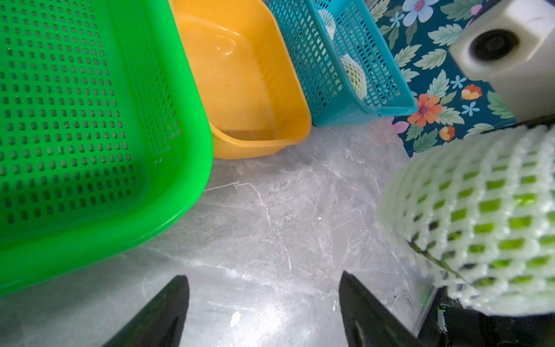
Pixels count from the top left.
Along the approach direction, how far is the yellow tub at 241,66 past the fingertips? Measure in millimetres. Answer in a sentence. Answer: In the pointing direction, the distance still to close between the jaws and the yellow tub at 241,66 is 305 mm.
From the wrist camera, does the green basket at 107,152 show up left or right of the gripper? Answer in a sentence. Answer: In the photo, the green basket at 107,152 is found to the left of the gripper.
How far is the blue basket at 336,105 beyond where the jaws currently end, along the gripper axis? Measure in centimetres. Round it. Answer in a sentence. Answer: The forward offset of the blue basket at 336,105 from the gripper's fingertips along the gripper's axis is 27 cm.
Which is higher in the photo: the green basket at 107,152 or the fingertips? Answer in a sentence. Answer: The green basket at 107,152 is higher in the photo.
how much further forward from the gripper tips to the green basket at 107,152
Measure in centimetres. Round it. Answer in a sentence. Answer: The green basket at 107,152 lies ahead of the gripper tips, along the gripper axis, by 11 cm.
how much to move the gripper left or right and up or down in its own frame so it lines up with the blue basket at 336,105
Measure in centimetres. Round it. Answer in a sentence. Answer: To center the blue basket at 336,105 on the tool axis, the gripper moves 11 cm to the right and 4 cm up.
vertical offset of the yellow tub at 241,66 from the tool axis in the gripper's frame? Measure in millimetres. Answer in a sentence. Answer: In gripper coordinates, the vertical correction needed to align with the yellow tub at 241,66 is 92 mm up.
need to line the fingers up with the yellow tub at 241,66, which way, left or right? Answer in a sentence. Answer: In the photo, the yellow tub at 241,66 is found to the left of the gripper.
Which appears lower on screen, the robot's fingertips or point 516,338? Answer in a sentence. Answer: Point 516,338 is lower in the image.
